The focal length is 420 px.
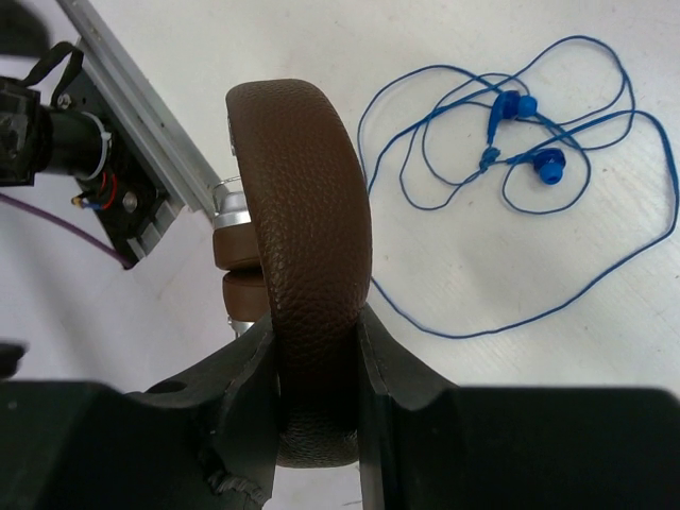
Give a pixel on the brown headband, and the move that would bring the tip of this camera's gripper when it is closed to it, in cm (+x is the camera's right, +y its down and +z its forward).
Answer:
[307, 211], offset (-0.2, -3.0, -3.8)

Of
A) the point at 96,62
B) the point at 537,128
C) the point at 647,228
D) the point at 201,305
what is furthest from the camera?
the point at 96,62

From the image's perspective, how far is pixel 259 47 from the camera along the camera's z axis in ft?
1.062

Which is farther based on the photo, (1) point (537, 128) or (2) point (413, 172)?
(2) point (413, 172)

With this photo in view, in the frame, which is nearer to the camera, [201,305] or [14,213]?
[201,305]

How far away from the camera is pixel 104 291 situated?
0.449 m

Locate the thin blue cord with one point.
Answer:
(510, 137)

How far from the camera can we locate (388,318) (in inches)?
11.39

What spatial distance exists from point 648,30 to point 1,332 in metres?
0.757

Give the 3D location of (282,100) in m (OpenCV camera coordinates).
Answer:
(-0.018, -0.050, 0.128)

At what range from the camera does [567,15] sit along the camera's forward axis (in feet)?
0.734

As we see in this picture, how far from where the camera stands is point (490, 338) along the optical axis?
0.843ft

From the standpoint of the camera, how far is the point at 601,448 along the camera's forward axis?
3.2cm

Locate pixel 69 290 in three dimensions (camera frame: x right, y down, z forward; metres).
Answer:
(-0.318, 0.034, 0.483)

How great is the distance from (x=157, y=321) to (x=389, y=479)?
39.0cm

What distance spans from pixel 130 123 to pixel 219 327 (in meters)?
0.221

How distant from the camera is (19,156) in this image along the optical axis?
1.077 feet

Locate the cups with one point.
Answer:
[239,276]

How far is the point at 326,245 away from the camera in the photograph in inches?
4.41

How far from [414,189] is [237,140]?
0.558 feet
